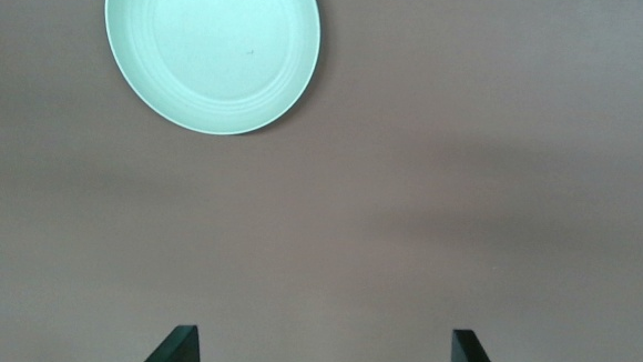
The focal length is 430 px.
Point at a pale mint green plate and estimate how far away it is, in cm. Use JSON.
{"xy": [213, 22], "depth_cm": 47.3}
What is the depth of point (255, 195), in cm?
54.0
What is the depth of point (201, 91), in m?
0.49
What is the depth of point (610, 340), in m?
0.62
